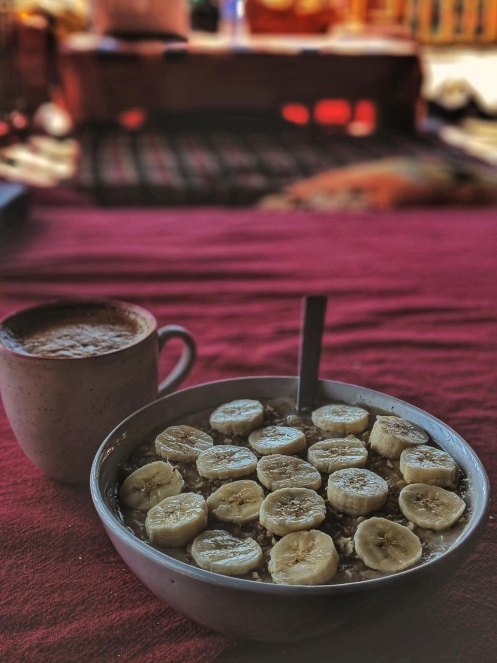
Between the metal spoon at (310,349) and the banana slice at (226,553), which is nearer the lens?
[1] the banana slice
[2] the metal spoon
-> 1
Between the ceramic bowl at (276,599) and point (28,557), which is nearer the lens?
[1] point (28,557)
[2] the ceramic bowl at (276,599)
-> 2
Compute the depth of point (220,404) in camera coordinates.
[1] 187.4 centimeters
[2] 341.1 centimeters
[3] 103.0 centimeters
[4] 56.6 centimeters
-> 4
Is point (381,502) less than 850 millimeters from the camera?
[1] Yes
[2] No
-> 1
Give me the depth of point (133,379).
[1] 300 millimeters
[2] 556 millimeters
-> 2
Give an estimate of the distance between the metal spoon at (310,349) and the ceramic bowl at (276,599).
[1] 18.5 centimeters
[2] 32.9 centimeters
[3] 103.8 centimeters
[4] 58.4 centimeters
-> 1
